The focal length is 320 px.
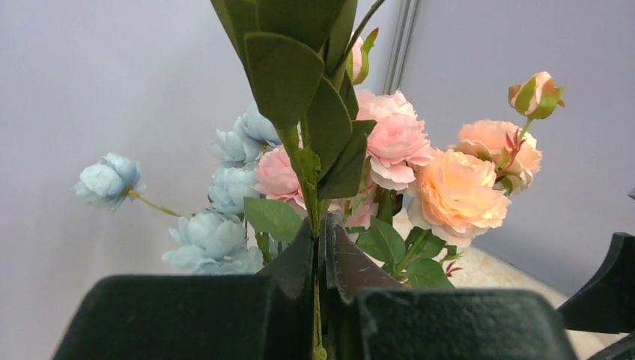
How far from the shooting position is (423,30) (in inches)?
27.76

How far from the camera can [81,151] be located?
0.35 meters

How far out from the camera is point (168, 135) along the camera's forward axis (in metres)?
0.42

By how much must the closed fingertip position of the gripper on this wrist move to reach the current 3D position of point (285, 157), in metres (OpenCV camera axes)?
(-0.025, -0.035, 0.072)

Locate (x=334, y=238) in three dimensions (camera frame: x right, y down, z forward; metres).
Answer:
(0.004, 0.019, 0.105)

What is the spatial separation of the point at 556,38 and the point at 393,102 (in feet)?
1.81

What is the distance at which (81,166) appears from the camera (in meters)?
0.36

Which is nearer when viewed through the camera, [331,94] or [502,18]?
[331,94]

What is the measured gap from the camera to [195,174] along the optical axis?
1.584 feet

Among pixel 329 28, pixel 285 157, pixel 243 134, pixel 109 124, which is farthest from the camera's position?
pixel 109 124

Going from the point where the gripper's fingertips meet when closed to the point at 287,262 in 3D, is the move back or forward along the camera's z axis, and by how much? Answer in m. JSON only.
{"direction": "back", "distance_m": 0.057}

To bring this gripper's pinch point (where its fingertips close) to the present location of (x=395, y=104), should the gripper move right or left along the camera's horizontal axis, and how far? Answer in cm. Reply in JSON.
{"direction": "right", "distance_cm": 4.6}

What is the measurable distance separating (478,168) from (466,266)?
1.902ft

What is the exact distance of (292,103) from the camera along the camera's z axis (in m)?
0.08

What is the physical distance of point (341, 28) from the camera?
75 millimetres

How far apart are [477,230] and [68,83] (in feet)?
1.31

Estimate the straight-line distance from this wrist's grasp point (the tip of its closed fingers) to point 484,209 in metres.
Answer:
0.13

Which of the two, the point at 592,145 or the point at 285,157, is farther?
the point at 592,145

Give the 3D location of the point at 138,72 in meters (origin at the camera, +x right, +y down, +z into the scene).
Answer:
(-0.210, -0.123, 0.366)

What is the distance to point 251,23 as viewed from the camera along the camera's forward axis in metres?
0.07

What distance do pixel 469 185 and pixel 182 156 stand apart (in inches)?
14.86

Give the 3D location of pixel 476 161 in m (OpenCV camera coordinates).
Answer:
(0.116, -0.014, 0.244)

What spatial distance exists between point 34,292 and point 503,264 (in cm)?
84.0

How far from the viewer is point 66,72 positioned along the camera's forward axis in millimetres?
316

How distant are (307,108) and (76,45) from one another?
0.35 metres

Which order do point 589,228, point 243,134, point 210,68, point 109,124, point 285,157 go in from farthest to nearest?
point 589,228, point 210,68, point 109,124, point 243,134, point 285,157

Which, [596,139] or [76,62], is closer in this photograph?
[76,62]
